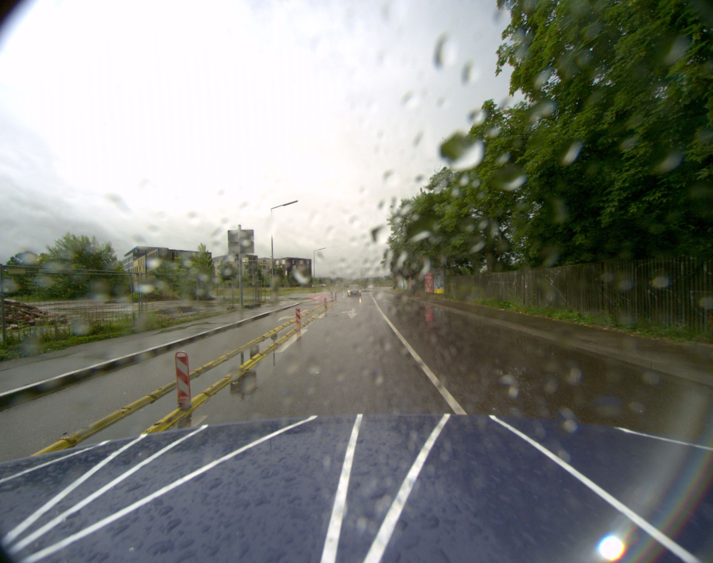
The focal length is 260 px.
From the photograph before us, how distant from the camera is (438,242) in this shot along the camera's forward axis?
62.9 feet

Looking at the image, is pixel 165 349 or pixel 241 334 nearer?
pixel 165 349

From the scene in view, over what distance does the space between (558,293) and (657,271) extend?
3450 millimetres

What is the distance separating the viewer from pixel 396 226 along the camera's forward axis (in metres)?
32.4

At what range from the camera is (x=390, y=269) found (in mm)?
37437

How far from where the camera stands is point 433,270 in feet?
73.2

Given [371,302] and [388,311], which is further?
[371,302]

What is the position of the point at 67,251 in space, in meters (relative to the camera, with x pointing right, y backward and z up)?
(-36.99, -33.81, 3.82)

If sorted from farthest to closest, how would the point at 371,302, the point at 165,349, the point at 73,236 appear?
the point at 73,236, the point at 371,302, the point at 165,349

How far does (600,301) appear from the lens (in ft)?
26.9

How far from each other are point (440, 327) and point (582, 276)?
5.16 m

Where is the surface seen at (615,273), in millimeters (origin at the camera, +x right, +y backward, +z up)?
(7865, -7710, 224)

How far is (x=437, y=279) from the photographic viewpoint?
26089 mm

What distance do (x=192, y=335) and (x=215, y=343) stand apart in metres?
1.30

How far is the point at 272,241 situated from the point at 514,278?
1842 cm

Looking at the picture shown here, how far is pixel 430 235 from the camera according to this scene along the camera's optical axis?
19.9 meters

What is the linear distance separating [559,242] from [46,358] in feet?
43.9

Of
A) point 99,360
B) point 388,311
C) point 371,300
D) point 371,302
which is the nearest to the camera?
point 99,360

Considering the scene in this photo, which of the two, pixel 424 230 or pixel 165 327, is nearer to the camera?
pixel 165 327

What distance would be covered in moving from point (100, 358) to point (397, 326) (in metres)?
8.45

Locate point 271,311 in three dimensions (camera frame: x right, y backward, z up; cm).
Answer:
(-521, -1595, -187)

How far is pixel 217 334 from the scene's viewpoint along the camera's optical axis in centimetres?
920

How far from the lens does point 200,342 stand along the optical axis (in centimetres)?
826
